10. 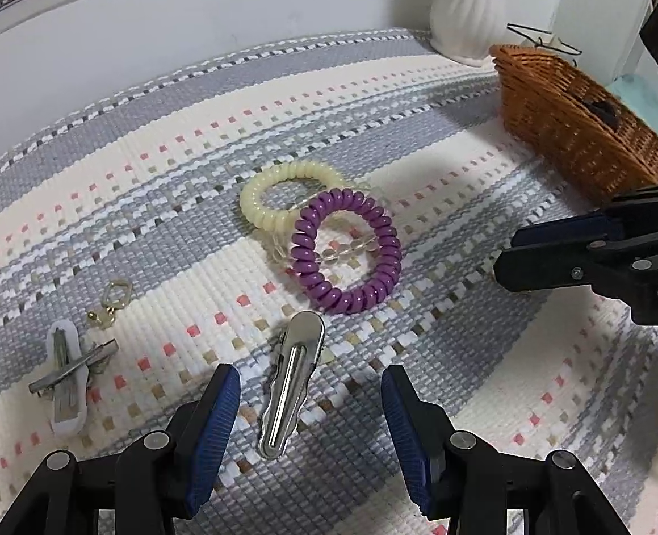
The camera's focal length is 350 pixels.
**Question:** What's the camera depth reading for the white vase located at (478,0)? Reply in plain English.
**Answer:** The white vase located at (478,0) sits about 277 mm away.

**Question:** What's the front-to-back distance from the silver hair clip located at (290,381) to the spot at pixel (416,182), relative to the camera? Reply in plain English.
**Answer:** Something like 77 mm.

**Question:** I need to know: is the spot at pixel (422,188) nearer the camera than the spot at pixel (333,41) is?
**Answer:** Yep

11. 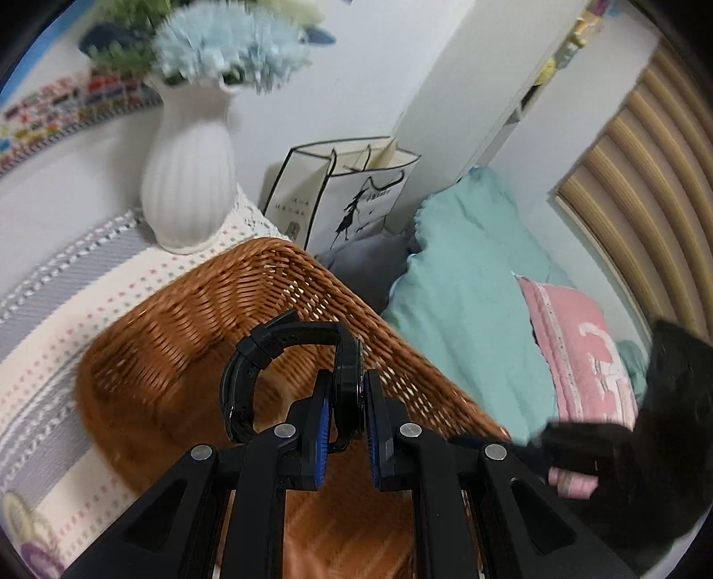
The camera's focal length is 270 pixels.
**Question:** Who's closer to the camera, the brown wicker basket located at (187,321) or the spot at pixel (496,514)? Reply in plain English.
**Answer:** The nearer one is the spot at pixel (496,514).

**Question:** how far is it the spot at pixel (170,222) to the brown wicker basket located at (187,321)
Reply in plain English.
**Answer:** I get 95 mm.

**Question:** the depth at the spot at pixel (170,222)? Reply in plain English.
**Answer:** Around 187 mm.

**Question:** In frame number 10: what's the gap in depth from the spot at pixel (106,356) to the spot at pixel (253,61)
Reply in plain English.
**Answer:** The spot at pixel (253,61) sits 139 mm further back.

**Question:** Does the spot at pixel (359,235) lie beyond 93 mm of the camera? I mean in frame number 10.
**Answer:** Yep

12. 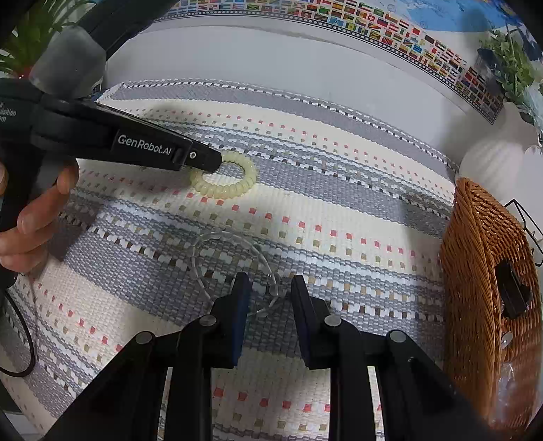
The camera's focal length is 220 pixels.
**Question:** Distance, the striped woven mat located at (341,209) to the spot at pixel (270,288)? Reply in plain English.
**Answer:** Looks like 91 mm.

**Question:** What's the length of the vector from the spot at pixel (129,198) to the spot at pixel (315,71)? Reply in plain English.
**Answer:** Close to 280 mm.

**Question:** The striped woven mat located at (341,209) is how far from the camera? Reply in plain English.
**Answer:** Close to 175 mm.

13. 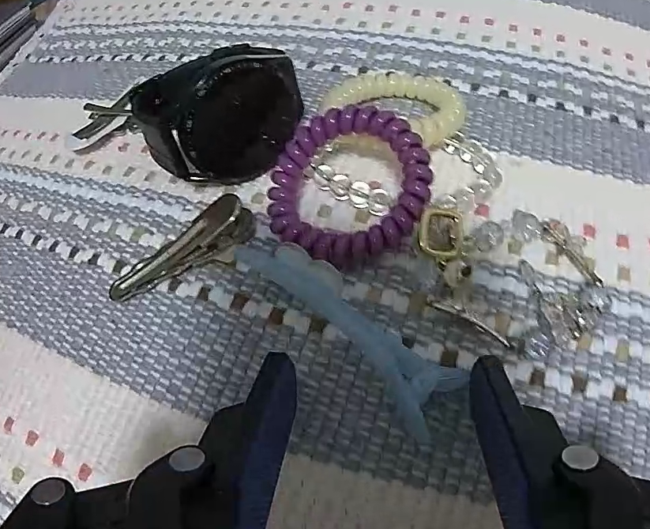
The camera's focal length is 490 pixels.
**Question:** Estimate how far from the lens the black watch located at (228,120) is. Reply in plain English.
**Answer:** Estimated at 160 mm.

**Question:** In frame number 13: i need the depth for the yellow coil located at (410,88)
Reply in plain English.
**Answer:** Around 189 mm.

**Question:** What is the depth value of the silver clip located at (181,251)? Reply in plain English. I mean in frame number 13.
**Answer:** The camera is 157 mm from the silver clip located at (181,251).

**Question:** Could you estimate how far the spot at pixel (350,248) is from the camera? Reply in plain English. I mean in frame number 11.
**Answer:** It's 444 mm away.

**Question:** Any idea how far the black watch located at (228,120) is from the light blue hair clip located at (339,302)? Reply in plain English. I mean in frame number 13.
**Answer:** 74 mm

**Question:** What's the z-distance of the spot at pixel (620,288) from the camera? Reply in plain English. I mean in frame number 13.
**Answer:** Around 133 mm.

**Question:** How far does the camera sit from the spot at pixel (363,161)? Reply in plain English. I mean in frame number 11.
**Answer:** The camera is 516 mm from the spot at pixel (363,161).

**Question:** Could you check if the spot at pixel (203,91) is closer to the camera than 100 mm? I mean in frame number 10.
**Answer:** Nope

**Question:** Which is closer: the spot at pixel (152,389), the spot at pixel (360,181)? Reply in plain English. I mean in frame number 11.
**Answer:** The spot at pixel (152,389) is the nearer one.

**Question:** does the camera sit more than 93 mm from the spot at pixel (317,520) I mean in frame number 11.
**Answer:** Yep

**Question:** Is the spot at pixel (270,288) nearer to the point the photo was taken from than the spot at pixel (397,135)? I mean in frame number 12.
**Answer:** Yep

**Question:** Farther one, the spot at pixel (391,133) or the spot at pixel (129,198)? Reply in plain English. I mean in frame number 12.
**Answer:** Looks like the spot at pixel (391,133).

